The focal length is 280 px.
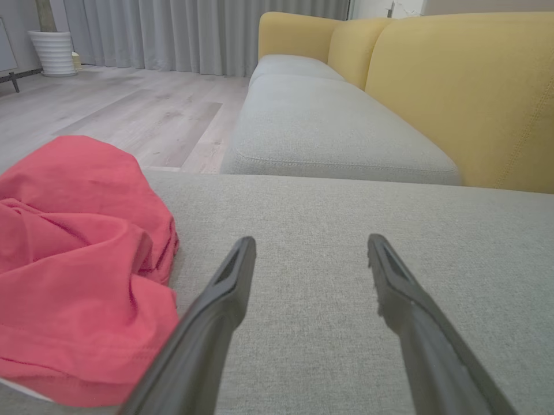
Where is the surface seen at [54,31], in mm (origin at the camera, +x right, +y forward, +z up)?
(-2028, 2755, 1613)

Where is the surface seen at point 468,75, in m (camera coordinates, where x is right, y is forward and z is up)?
(0.491, 0.674, 0.341)

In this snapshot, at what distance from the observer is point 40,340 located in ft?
0.566

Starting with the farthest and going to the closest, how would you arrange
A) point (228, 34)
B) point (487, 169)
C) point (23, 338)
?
point (228, 34) → point (487, 169) → point (23, 338)

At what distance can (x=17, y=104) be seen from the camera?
76.75 inches

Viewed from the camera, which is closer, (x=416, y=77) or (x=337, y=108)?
(x=337, y=108)

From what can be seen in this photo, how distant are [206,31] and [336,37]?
1723mm

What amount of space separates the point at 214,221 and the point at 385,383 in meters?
0.220

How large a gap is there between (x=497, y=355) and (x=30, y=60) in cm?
370.7

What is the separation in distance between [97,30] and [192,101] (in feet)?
6.288

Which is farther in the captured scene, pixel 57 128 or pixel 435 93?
pixel 57 128

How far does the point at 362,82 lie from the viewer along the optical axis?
60.38 inches

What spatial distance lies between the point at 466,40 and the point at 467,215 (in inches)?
25.48

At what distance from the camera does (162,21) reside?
3.208m

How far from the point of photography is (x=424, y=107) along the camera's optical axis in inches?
34.40

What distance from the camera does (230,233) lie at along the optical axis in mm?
293

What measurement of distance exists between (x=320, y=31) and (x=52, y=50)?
2380 millimetres

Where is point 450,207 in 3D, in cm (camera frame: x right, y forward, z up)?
(23.6, 35.8, 0.1)

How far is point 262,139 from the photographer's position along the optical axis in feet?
2.087

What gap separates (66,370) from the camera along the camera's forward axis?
0.155m

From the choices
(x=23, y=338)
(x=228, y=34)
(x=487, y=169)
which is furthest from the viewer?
(x=228, y=34)

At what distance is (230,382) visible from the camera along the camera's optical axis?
0.171 m

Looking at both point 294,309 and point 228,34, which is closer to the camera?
point 294,309
